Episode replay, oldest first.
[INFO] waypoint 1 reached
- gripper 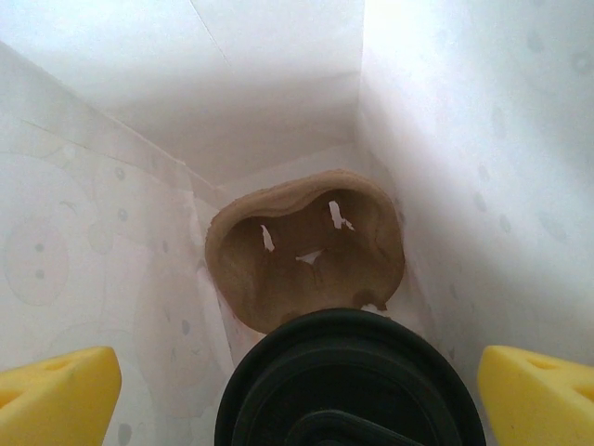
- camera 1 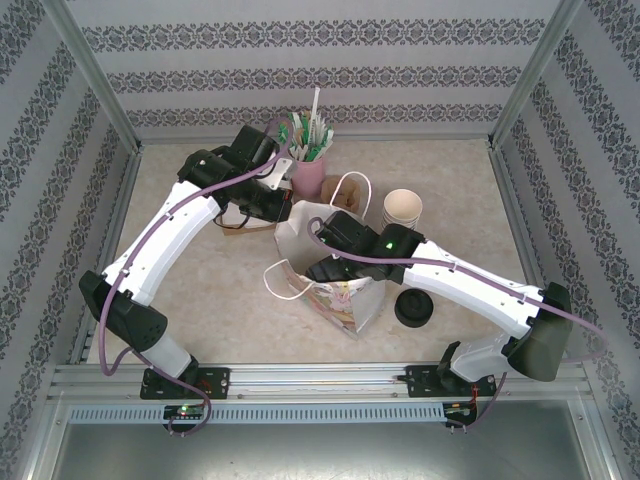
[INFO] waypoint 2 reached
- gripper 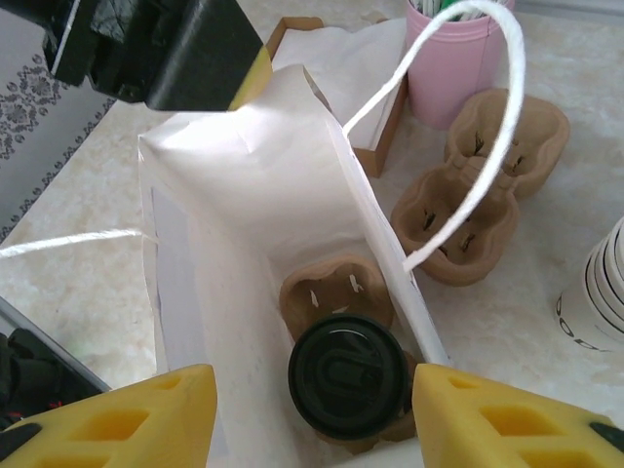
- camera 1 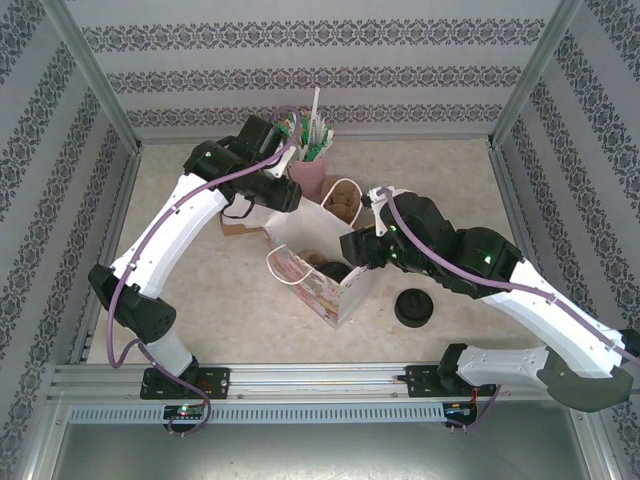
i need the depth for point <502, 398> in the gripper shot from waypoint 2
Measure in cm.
7.2 centimetres

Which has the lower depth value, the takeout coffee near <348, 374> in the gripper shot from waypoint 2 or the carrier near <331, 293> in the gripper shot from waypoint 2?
the takeout coffee

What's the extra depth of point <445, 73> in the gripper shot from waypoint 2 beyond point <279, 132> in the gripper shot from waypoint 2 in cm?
15.9 centimetres

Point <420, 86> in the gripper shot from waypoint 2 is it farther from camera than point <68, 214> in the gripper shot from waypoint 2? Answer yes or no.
no

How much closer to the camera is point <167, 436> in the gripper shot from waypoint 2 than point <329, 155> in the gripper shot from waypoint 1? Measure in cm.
21.1 centimetres

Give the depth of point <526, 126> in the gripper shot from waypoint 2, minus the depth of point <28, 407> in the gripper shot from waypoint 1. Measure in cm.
33.9 centimetres

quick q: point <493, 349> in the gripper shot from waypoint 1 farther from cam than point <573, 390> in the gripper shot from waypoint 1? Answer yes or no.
yes

